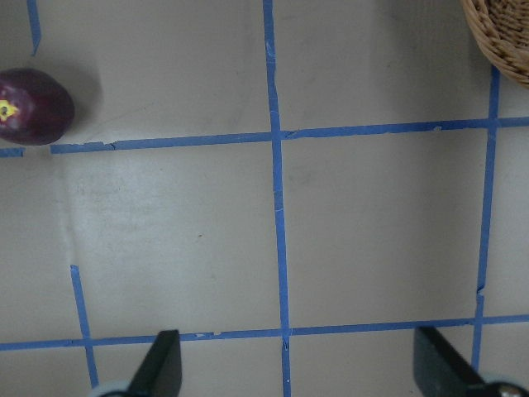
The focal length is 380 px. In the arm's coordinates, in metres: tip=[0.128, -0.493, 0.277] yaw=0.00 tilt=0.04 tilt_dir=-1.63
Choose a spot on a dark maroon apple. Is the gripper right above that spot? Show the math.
Dark maroon apple: at (37, 111)
Spot straight below the gripper: (277, 211)
Offset right in the image ~ -0.219 m
Offset up in the image ~ 0.113 m
Image right, in the arm's axes = (cos(yaw), sin(yaw)) = (cos(0.00), sin(0.00)) = (1.000, 0.000)
Image up, in the arm's axes = (-sin(yaw), cos(yaw)) = (0.000, 1.000)
Move = offset right * image right + offset up * image up = -0.219 * (1.000, 0.000) + 0.113 * (0.000, 1.000) = (-0.219, 0.113) m
New position = tip + move = (0.128, -0.493) + (-0.219, 0.113) = (-0.091, -0.380) m
Length of the move = sqrt((-0.219)**2 + 0.113**2) = 0.246 m
Lined up (within 0.02 m)? 0.246 >= 0.02, so no
